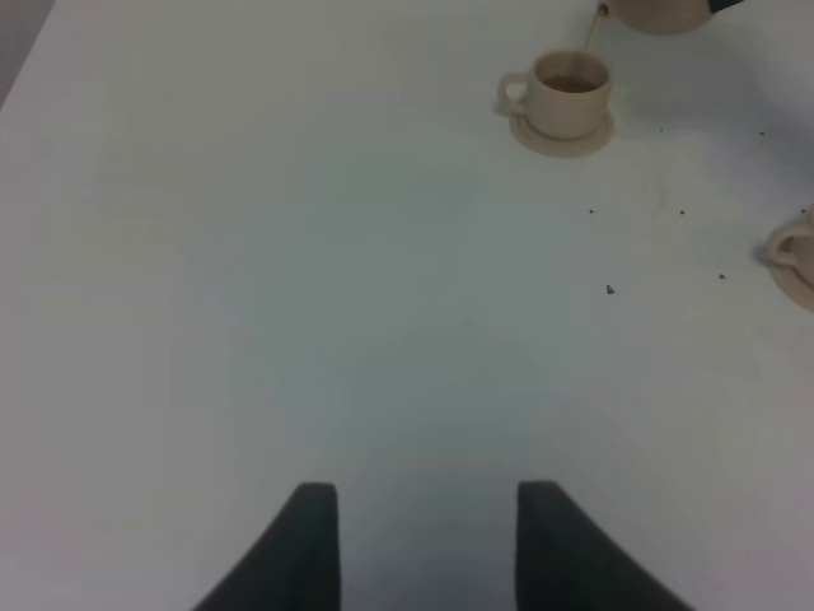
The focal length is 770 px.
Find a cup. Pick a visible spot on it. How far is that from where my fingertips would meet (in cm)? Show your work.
Where the fingertips would meet: at (435, 498), depth ≈ 12.4 cm
Cup: at (564, 105), depth ≈ 51.7 cm
Ahead = object depth − fingertip depth = 51.7 − 12.4 = 39.3 cm
Right of the fingertips ≈ 9.7 cm
Down from the fingertips ≈ -16.7 cm
Straight-line distance = √(ahead² + right² + down²) = √(39.3² + 9.7² + (-16.7)²) = 43.8 cm
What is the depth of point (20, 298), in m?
0.458
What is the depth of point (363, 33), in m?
0.627
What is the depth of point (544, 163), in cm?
53.1
